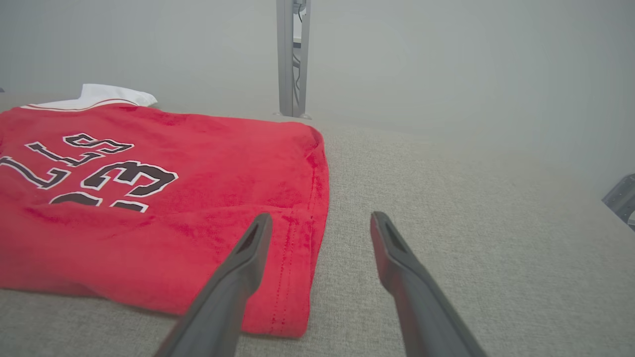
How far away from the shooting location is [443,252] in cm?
18.1

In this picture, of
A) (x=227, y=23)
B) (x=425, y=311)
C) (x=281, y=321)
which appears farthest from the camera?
(x=227, y=23)

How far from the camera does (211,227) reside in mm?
161

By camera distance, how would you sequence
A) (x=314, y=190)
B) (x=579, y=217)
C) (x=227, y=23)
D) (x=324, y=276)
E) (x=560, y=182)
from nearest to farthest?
1. (x=324, y=276)
2. (x=314, y=190)
3. (x=579, y=217)
4. (x=560, y=182)
5. (x=227, y=23)

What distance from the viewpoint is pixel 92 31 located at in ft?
1.952

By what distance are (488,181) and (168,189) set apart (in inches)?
12.43

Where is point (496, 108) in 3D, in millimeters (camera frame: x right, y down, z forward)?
(429, -217, 580)

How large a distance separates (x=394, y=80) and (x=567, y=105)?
40.3cm

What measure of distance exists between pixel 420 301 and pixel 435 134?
674mm

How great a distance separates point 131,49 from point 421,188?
2.586ft

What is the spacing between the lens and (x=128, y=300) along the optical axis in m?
0.132

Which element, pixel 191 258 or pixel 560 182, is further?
pixel 560 182

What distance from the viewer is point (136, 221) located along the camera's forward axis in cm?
16.5

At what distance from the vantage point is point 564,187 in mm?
278

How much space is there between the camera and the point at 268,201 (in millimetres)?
189

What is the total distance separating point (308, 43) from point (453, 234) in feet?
1.799

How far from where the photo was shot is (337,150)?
0.286 metres

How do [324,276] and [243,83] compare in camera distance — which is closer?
[324,276]

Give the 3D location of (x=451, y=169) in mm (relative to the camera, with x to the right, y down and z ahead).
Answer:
(152, -34, 279)

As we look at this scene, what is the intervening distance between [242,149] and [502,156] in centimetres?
33.8

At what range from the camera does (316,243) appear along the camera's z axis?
0.172 m

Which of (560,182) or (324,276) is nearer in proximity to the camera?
(324,276)

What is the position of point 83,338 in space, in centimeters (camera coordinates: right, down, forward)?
(-12.1, 7.2, 12.1)
